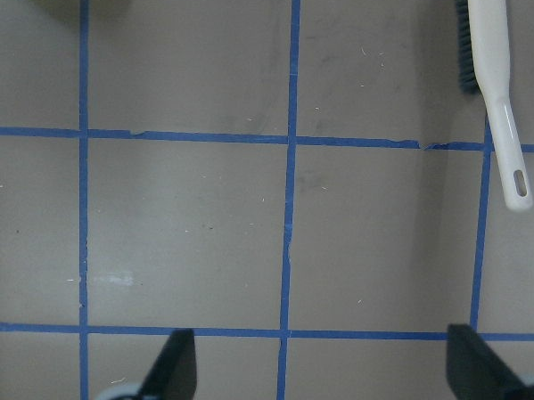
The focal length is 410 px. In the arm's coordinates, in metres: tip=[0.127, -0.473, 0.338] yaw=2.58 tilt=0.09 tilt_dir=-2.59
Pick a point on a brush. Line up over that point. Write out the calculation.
Brush: pixel (495, 71)
Where the gripper would land: (288, 229)
Offset right in the image ≈ 0.219 m
Offset up in the image ≈ 0.170 m
Image right, in the arm's axes = (cos(yaw), sin(yaw)) = (cos(2.58), sin(2.58)) = (-0.846, 0.533)
Image up, in the arm's axes = (-sin(yaw), cos(yaw)) = (-0.533, -0.846)
Move = offset right * image right + offset up * image up = 0.219 * (-0.846, 0.533) + 0.170 * (-0.533, -0.846) = (-0.276, -0.027) m
Goal = tip + move = (0.127, -0.473) + (-0.276, -0.027) = (-0.149, -0.500) m
Length of the move = sqrt((-0.276)^2 + (-0.027)^2) = 0.277 m
Lined up before the move (within 0.02 m)? 0.277 >= 0.02, so no
